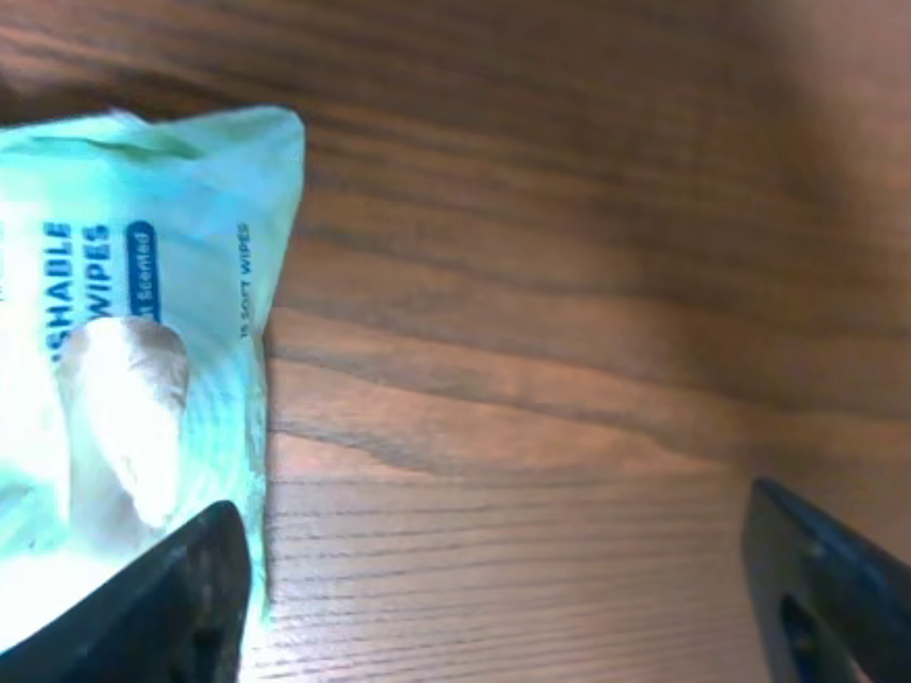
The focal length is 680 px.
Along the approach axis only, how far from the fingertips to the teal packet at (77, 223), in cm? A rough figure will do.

About 4 centimeters along the axis.

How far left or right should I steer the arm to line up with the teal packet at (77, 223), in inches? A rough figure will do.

Should be 3 inches to the left.

